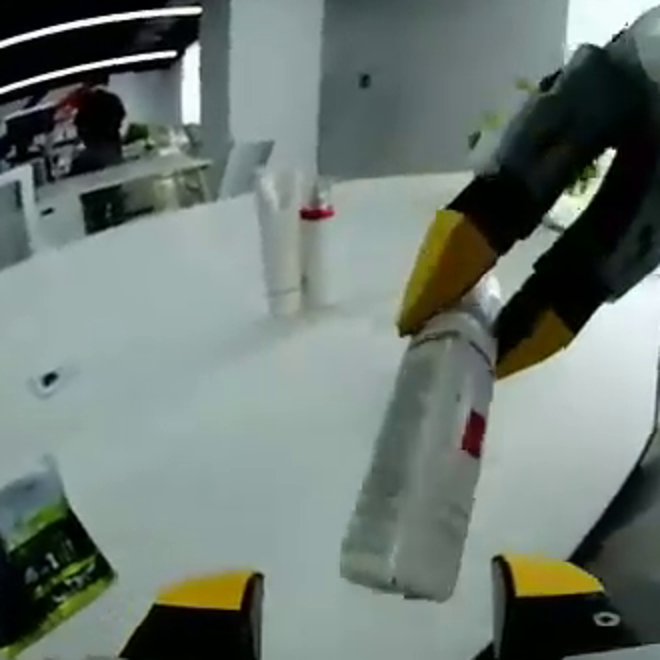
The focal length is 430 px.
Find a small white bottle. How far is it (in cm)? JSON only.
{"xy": [409, 525], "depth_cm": 10.5}
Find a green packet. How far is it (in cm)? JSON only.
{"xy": [37, 561], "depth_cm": 20.6}
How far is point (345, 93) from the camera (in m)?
3.062
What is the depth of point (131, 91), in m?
3.886
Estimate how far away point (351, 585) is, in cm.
23.5
